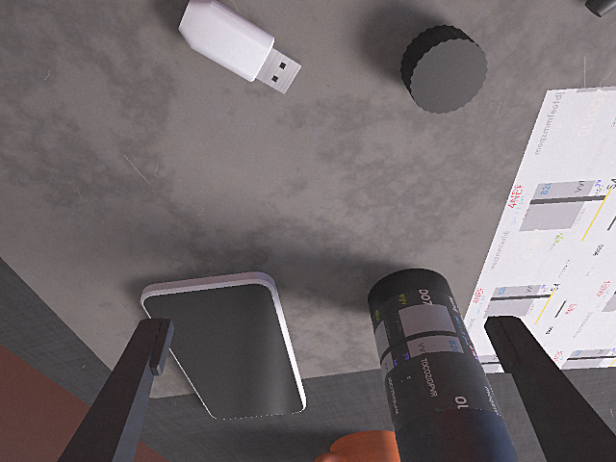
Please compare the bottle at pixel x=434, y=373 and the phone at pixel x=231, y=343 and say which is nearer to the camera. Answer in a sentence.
It's the bottle.
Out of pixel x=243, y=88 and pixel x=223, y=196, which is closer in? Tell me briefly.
Looks like pixel x=243, y=88.
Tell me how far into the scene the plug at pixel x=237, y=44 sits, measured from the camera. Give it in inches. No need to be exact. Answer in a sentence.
The depth is 5 inches.
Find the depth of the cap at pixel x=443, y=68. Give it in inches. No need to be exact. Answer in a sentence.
Its depth is about 5 inches.
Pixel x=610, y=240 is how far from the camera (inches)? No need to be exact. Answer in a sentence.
I'd estimate 9 inches.
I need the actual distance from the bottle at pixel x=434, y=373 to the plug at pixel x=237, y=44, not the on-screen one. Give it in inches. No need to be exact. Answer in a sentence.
I get 6 inches.
